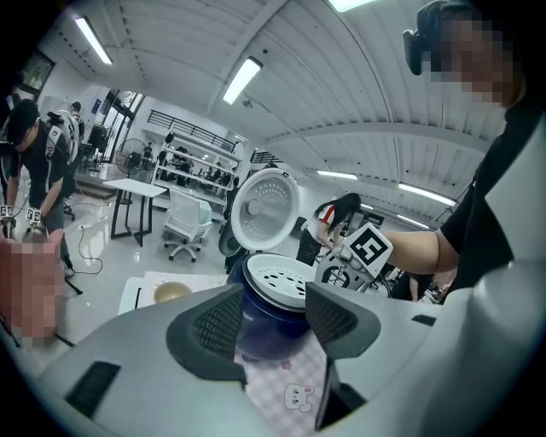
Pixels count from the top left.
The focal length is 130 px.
Measure how far the spot at (354,265) and the spot at (268,230) are from each other. Answer in millimetres.

Just about 279 millimetres.

Need depth of the spot at (343,154) from the camera. Answer in millimetres.

Close to 2787 millimetres.

What's the z-distance of the spot at (163,168) from the camera in millimetres?

2282 millimetres or so.

Where along the depth axis is the spot at (295,199), counting from the camera in millimetres?

About 453 millimetres.

Distance of the spot at (237,166) relative to the spot at (343,154) in millimetres?

The distance is about 2878 millimetres.

Need the camera-distance difference: the spot at (268,230) minus the spot at (299,332). Answer in millimetres.

228 millimetres more distance.

Estimate the distance that separates the spot at (163,168) and the spot at (299,332). Answer in millimetres.

It's about 3537 millimetres.

Pick the nearer of the spot at (354,265) and the spot at (237,166).

The spot at (354,265) is the nearer one.

